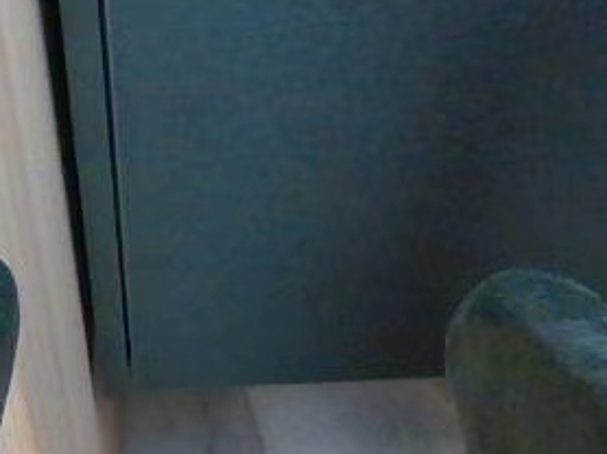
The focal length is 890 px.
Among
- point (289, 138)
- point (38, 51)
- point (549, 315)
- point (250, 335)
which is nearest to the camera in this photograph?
point (549, 315)

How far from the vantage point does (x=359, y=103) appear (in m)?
0.409

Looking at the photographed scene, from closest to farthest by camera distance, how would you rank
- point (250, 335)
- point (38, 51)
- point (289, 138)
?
point (38, 51)
point (289, 138)
point (250, 335)

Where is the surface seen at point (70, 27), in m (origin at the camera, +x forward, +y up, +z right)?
(0.358, 0.082, -0.095)

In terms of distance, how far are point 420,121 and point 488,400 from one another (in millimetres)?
329

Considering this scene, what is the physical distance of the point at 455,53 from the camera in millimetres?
401

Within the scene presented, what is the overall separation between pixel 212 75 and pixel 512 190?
0.163 m

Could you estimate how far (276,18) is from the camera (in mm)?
375

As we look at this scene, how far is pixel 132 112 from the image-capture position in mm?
392

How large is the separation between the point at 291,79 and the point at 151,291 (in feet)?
0.460

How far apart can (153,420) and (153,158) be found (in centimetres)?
42.4

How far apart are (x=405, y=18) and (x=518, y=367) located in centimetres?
31.2

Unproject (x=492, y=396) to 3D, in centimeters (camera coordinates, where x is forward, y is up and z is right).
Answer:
(9.8, -1.8, 2.0)

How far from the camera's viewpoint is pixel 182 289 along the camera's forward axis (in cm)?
46.5

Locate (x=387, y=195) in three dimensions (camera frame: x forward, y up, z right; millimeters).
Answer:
(446, 15, 39)

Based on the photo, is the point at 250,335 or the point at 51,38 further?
the point at 250,335

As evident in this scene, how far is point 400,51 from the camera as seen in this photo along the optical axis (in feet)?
1.296

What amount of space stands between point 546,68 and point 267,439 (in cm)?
45.9

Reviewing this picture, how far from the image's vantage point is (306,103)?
40.4cm

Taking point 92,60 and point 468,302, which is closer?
point 468,302

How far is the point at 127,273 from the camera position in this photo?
452 millimetres

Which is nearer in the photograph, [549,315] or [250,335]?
[549,315]

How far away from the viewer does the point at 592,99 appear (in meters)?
0.428
